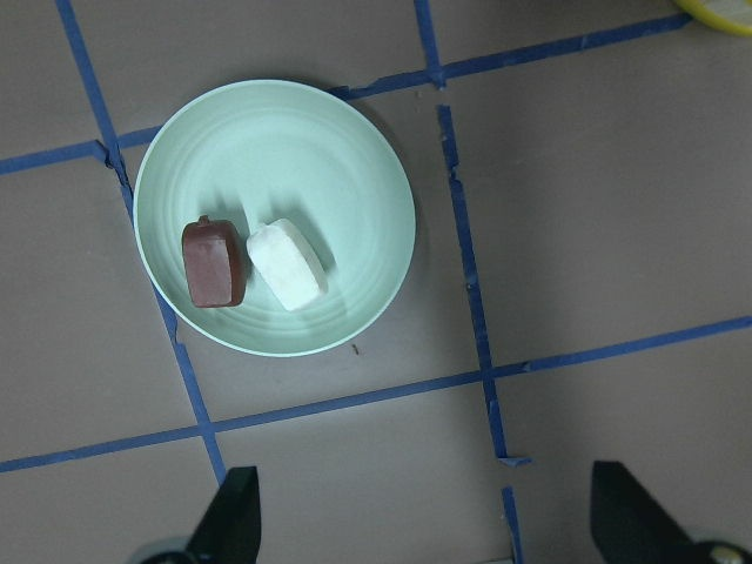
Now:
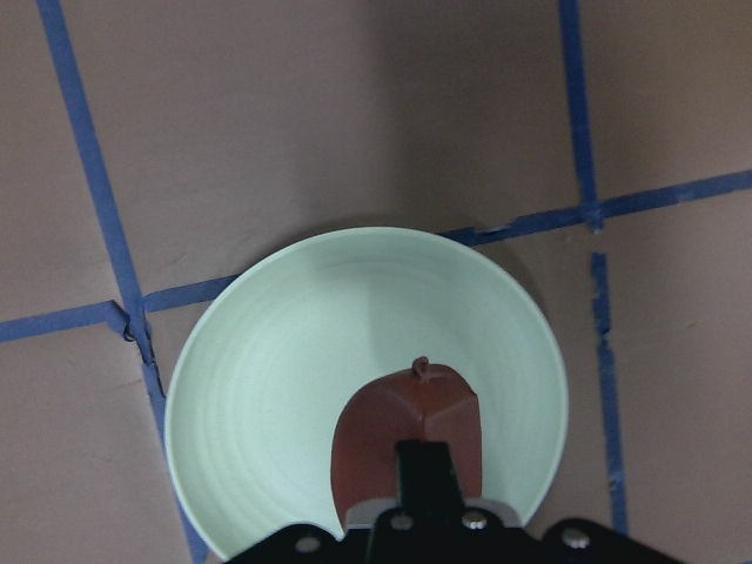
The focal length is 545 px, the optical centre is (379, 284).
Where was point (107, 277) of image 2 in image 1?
[92, 123]
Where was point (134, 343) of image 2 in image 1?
[113, 170]
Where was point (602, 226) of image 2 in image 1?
[445, 84]
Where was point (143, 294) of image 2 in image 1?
[117, 135]
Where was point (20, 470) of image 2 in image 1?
[44, 261]
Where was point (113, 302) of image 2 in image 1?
[97, 141]
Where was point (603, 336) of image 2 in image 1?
[452, 170]
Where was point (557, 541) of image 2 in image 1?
on the gripper
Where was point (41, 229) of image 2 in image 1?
[46, 88]
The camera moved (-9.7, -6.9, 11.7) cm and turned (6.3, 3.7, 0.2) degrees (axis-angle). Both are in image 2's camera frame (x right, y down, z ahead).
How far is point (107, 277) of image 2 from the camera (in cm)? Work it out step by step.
Same point in image 1: (92, 123)
Lens distortion: small
Corrected for the turn = (92, 123) rotated by (-6.3, -3.7, -0.2) degrees = (53, 183)
Parallax in y = 183 − 277 = -94 px
Pixels from centre = 183 − 284 = -101 px
Depth = (focal length × move down − pixels from centre × move ahead) ÷ parallax = (545 × (-6.9) − (-101) × 11.7) ÷ (-94) = (-3760.5 − (-1181.7)) ÷ (-94) = -2578.8 ÷ (-94) = 27.4 cm
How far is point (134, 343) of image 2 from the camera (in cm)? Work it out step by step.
Same point in image 1: (113, 170)
Lens distortion: small
Corrected for the turn = (113, 170) rotated by (-6.3, -3.7, -0.2) degrees = (73, 230)
Parallax in y = 230 − 343 = -113 px
Pixels from centre = 230 − 284 = -54 px
Depth = (focal length × move down − pixels from centre × move ahead) ÷ parallax = (545 × (-6.9) − (-54) × 11.7) ÷ (-113) = (-3760.5 − (-631.8)) ÷ (-113) = -3128.7 ÷ (-113) = 27.7 cm
